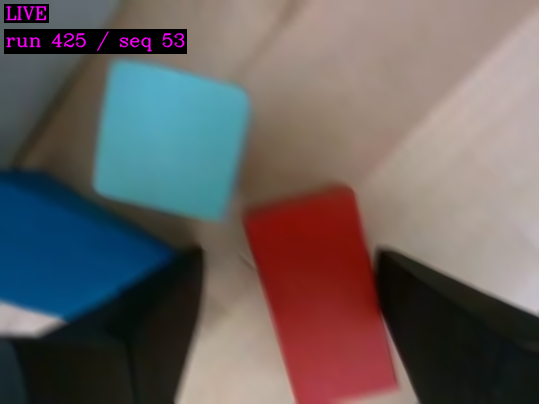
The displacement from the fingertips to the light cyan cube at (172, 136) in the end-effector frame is 1.1 inches left, 1.7 inches up and 0.7 inches back.
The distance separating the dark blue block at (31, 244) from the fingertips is 2.8 inches.
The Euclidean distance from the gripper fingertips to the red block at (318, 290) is 0.5 inches.
